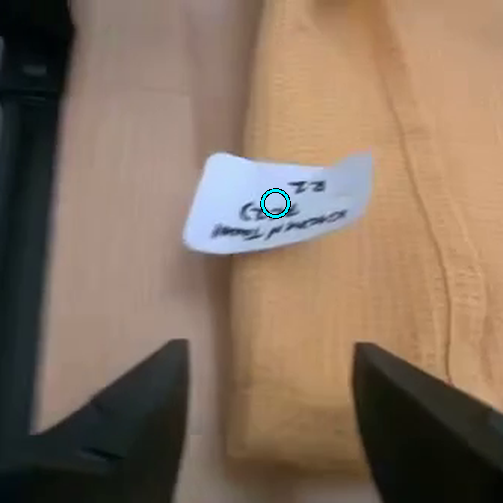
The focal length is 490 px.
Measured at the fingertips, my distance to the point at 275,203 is 5.0 cm.
